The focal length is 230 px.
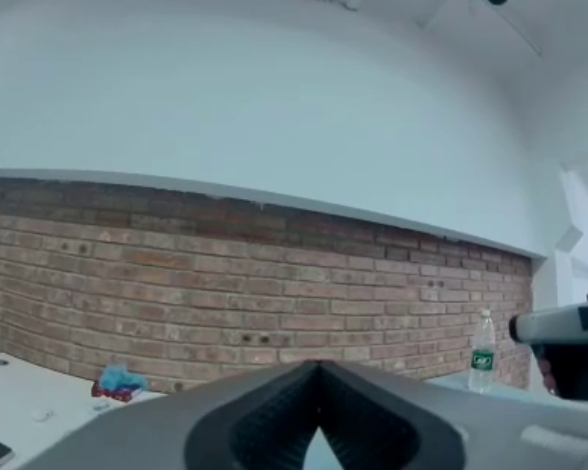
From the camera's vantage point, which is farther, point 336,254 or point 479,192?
point 479,192

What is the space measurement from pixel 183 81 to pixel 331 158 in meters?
0.594

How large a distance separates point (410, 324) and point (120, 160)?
3.902 ft

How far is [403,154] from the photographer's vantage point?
0.836 metres

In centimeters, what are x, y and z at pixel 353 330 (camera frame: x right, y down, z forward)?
(21.3, 35.1, 77.1)

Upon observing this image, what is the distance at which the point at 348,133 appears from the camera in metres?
0.795

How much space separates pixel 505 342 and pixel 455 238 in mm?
799

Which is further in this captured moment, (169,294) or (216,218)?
(216,218)

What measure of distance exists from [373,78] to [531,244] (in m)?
1.320

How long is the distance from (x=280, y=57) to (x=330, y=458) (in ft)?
4.284

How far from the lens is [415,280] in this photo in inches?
34.42

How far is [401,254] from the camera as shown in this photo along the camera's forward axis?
0.886 meters

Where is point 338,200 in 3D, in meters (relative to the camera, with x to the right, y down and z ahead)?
(0.140, -0.114, 0.722)

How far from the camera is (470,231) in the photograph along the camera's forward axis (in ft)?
2.751

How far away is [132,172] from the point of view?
0.604m

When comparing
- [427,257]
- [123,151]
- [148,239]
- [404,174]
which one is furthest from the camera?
[427,257]

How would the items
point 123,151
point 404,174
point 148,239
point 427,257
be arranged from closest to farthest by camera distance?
1. point 123,151
2. point 148,239
3. point 404,174
4. point 427,257

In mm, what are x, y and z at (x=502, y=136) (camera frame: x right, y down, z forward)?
(1378, -710, 1130)

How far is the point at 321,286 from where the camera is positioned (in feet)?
2.575

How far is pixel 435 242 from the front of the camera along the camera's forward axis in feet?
3.092

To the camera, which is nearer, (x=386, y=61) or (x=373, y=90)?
(x=373, y=90)

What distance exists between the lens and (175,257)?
0.704 metres

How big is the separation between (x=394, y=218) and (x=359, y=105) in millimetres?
481
